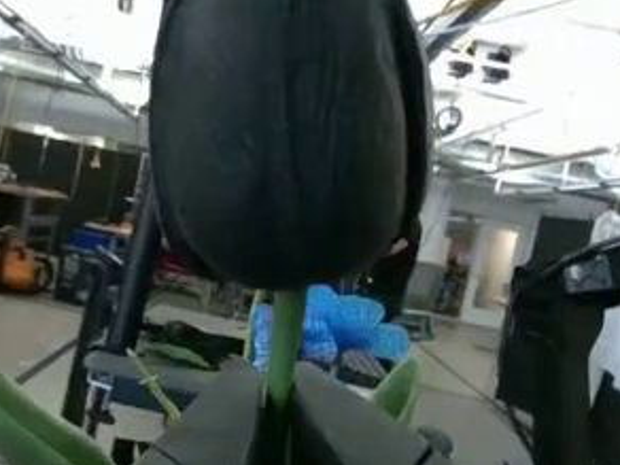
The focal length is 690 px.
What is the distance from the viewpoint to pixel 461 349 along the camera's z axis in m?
5.422

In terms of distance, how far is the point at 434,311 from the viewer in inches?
214.76

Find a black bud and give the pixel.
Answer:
[283,83]

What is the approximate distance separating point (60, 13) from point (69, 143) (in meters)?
0.999

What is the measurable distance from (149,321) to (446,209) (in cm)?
454.2

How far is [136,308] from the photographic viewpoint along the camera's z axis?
99.6cm

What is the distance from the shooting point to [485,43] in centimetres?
517.6

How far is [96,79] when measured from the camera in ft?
16.892

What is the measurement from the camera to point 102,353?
956 millimetres

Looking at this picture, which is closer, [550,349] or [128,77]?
[550,349]

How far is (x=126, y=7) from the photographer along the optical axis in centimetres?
468.4

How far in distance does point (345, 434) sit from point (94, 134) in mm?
5447

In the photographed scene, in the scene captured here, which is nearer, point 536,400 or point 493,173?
point 536,400

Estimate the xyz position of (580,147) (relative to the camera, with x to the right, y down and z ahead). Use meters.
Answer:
(1.853, -0.583, 5.145)

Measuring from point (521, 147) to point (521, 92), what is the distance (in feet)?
1.281

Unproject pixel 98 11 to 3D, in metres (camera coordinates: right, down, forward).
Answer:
(-1.459, -1.518, 4.638)

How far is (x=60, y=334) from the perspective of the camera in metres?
4.628

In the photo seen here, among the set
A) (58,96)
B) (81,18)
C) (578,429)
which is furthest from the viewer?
(58,96)
